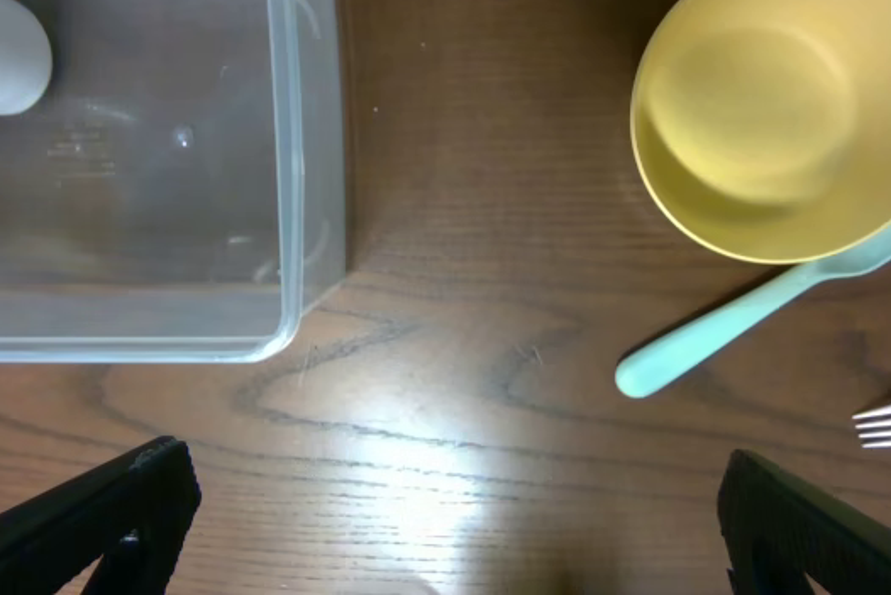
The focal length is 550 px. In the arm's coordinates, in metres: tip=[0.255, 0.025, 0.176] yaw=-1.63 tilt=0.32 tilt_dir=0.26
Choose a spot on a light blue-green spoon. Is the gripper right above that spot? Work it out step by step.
Light blue-green spoon: at (675, 355)
Going straight down, the gripper lands at: (488, 311)
Offset right in the picture ≈ 0.092 m
Offset up in the picture ≈ -0.019 m
Picture right, in the arm's axes = (cos(yaw), sin(yaw)) = (cos(-1.63), sin(-1.63)) = (-0.059, -0.998)
Picture up, in the arm's axes = (-sin(yaw), cos(yaw)) = (0.998, -0.059)
Move = offset right × picture right + offset up × picture up = 0.092 × (-0.059, -0.998) + (-0.019) × (0.998, -0.059) = (-0.024, -0.091) m
Goal = tip + move = (0.255, 0.025) + (-0.024, -0.091) = (0.231, -0.066) m
Distance to move = √((-0.024)² + (-0.091)²) = 0.094 m
Lined up (within 0.02 m)? 0.094 ≥ 0.02, so no
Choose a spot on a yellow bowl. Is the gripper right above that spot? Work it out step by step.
Yellow bowl: at (798, 83)
Going straight down, the gripper lands at: (488, 311)
Offset right in the picture ≈ 0.139 m
Offset up in the picture ≈ 0.108 m
Picture right, in the arm's axes = (cos(yaw), sin(yaw)) = (cos(-1.63), sin(-1.63)) = (-0.059, -0.998)
Picture up, in the arm's axes = (-sin(yaw), cos(yaw)) = (0.998, -0.059)
Move = offset right × picture right + offset up × picture up = 0.139 × (-0.059, -0.998) + 0.108 × (0.998, -0.059) = (0.100, -0.145) m
Goal = tip + move = (0.255, 0.025) + (0.100, -0.145) = (0.355, -0.120) m
Distance to move = √(0.100² + (-0.145)²) = 0.176 m
Lined up (within 0.02 m)? 0.176 ≥ 0.02, so no
